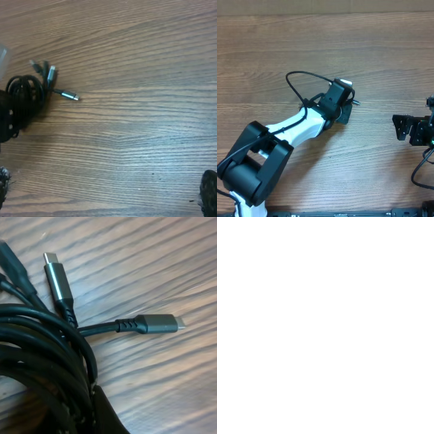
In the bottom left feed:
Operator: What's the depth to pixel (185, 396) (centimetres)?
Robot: Around 12.5 cm.
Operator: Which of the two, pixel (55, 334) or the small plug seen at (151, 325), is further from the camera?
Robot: The small plug seen at (151, 325).
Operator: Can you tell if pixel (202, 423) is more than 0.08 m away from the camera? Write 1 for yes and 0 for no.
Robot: 1
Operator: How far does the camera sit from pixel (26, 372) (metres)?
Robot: Around 0.079 m.
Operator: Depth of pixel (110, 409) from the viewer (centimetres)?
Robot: Around 6.9 cm.
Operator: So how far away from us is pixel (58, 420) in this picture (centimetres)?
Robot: Around 6.2 cm.
